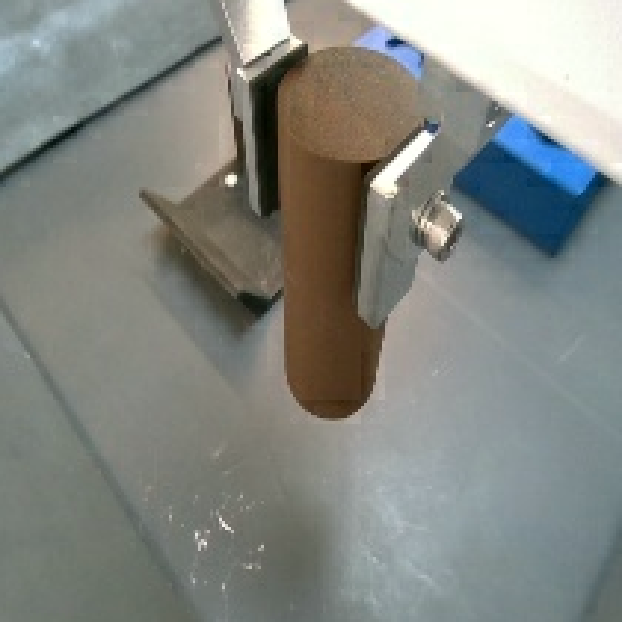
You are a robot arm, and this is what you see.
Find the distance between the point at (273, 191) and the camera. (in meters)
About 0.15 meters.
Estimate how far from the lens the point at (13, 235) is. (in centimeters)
About 40 centimeters.
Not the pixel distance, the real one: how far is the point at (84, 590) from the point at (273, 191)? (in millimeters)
About 183 millimeters.
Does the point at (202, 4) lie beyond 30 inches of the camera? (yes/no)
No.
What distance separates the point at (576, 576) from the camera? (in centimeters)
About 26 centimeters.
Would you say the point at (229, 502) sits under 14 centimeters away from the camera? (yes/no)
No.
